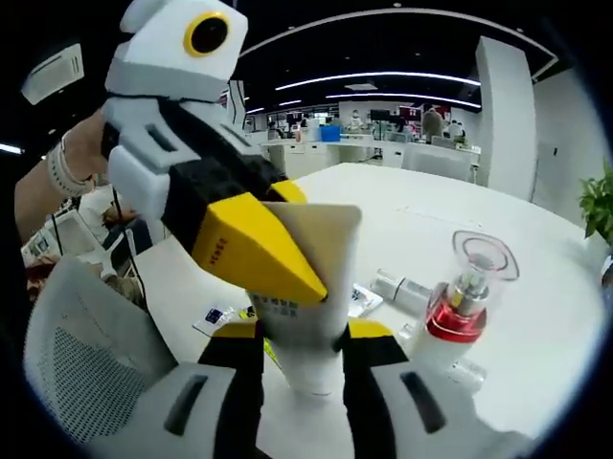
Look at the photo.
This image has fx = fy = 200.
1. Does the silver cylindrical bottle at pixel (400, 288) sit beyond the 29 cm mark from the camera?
No
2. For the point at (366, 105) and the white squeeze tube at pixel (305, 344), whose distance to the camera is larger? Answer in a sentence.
Of the point at (366, 105) and the white squeeze tube at pixel (305, 344), the more remote from the camera is the point at (366, 105).
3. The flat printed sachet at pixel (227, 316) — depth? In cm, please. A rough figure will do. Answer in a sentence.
The z-distance from the camera to the flat printed sachet at pixel (227, 316) is 24 cm.
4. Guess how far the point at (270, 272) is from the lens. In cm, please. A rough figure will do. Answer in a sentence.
The distance from the camera to the point at (270, 272) comes out to 6 cm.
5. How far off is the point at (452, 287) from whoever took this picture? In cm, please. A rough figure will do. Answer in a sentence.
From the lens, the point at (452, 287) is about 8 cm away.
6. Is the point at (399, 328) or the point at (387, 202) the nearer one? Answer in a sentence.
Between the point at (399, 328) and the point at (387, 202), the lens is nearest to the point at (399, 328).
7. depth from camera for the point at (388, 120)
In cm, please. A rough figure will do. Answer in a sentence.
By my estimate, the point at (388, 120) is 382 cm from the camera.
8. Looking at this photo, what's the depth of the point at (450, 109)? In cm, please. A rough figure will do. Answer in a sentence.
The range from the camera to the point at (450, 109) is 356 cm.
